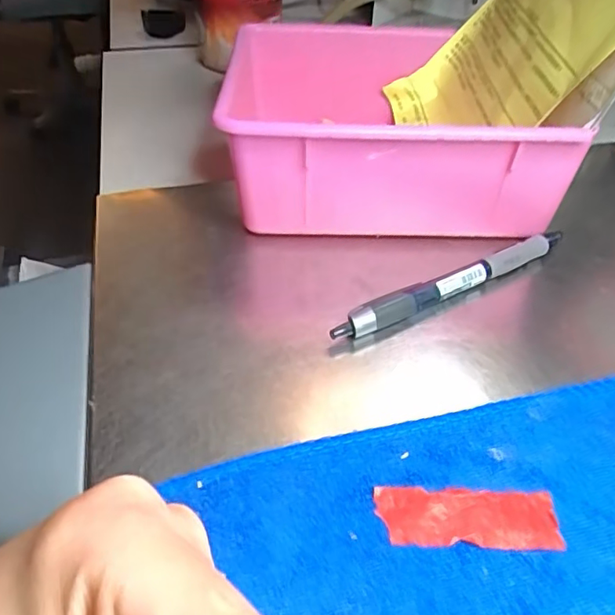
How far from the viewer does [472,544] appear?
0.18m

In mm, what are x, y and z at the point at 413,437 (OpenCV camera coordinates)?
(38, 47, 207)

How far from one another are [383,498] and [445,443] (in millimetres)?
33

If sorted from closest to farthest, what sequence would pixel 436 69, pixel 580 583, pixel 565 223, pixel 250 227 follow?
1. pixel 580 583
2. pixel 250 227
3. pixel 436 69
4. pixel 565 223

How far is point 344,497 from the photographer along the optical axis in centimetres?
19.1

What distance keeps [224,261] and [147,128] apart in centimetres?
19.5

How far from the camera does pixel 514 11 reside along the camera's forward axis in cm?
31.7

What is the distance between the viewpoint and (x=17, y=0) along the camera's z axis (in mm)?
728

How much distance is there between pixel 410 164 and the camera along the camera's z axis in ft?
0.87

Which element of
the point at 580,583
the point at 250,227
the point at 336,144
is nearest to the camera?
the point at 580,583

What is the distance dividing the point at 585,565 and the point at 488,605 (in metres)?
0.04

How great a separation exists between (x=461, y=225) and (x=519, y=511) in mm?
154

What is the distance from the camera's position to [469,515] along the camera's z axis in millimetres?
184

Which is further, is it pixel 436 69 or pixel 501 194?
pixel 436 69

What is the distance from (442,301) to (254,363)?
3.62 inches

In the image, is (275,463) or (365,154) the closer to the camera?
(275,463)

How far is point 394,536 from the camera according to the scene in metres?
0.18

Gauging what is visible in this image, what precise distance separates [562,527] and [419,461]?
4.9cm

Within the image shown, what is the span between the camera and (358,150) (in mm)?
256

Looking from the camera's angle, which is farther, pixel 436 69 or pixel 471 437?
pixel 436 69

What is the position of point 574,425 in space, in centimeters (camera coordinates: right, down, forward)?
(10.0, 4.4, 21.3)

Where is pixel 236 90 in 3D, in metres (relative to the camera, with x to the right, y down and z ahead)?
(-0.035, -0.108, 0.283)

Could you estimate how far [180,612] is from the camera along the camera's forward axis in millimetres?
93
